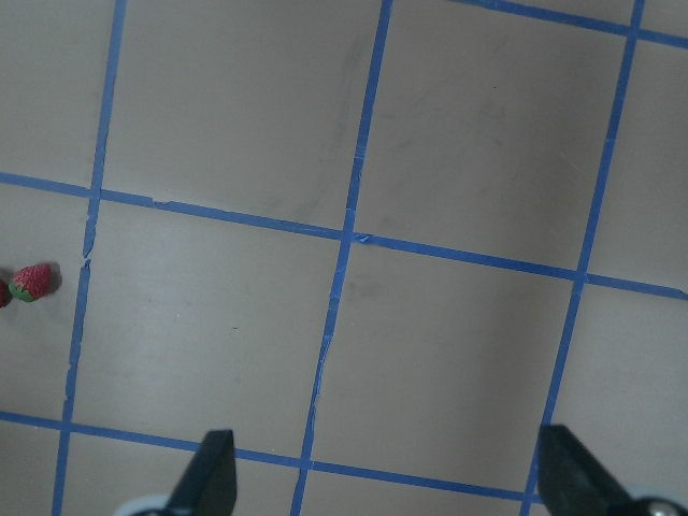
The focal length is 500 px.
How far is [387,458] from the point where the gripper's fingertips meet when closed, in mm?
379

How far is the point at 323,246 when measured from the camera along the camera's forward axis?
48.7 centimetres

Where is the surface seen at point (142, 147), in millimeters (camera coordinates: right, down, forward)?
(-193, -106, 473)

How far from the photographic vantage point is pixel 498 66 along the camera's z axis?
476 millimetres

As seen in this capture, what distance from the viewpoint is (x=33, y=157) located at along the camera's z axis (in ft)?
1.543

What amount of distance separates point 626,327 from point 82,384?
54.7 cm

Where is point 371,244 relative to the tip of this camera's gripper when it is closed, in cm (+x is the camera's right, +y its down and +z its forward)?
(1.3, -7.3, 32.8)

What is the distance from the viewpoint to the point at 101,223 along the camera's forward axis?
0.478 metres

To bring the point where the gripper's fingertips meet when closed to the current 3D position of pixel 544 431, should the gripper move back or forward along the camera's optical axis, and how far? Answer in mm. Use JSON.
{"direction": "back", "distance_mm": 20}

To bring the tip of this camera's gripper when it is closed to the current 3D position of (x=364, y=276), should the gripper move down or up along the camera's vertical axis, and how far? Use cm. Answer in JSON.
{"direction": "up", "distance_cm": 4.1}

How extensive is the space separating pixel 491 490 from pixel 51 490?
449 millimetres

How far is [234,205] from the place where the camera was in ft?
1.578

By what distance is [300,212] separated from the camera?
48.4cm

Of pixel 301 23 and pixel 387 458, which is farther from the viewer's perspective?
pixel 387 458

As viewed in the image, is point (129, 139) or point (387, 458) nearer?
point (129, 139)

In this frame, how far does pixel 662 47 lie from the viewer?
0.479m

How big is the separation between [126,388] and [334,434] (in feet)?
0.696

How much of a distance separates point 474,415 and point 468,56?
354 mm

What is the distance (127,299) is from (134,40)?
9.64 inches

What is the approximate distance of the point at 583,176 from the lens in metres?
0.489

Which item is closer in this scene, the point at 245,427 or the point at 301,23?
the point at 301,23

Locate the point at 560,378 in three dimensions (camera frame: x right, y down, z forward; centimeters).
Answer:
(21.9, 12.1, 50.7)

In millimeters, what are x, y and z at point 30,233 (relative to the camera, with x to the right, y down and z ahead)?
(-301, -25, 476)

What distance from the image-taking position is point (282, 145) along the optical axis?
47.7cm

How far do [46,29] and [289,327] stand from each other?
360 mm
